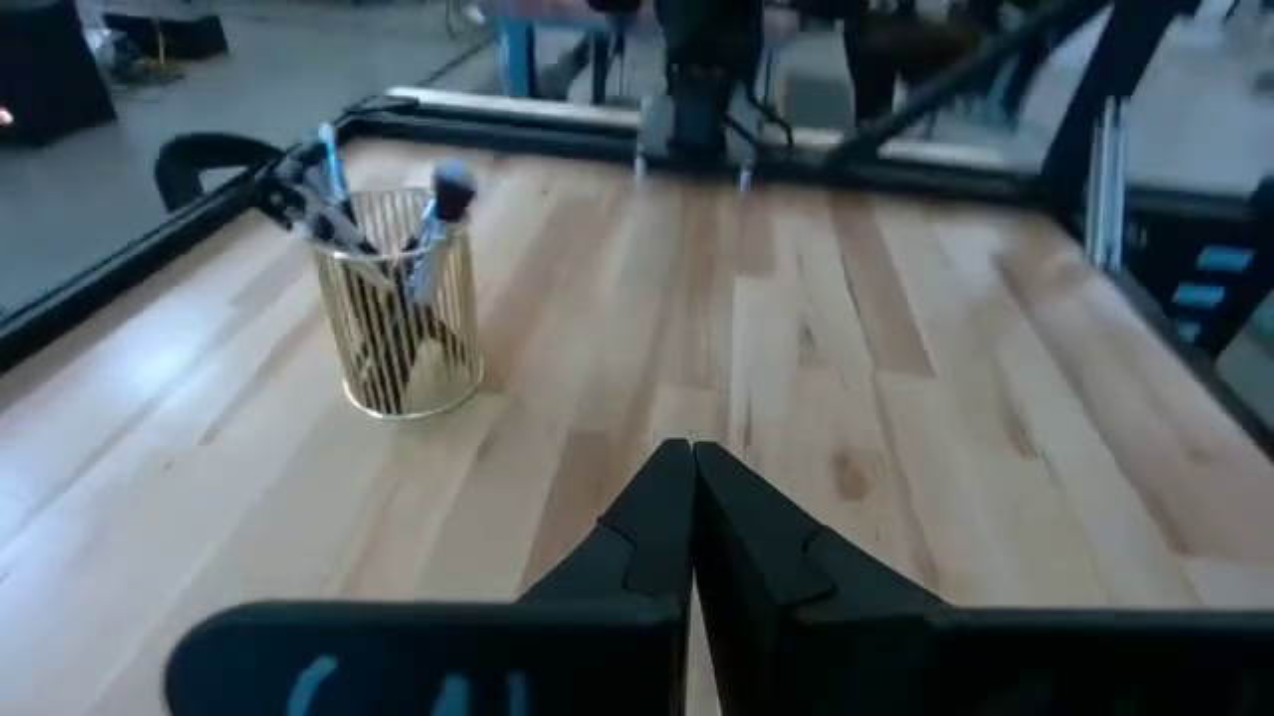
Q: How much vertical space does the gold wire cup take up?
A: approx. 9.7 cm
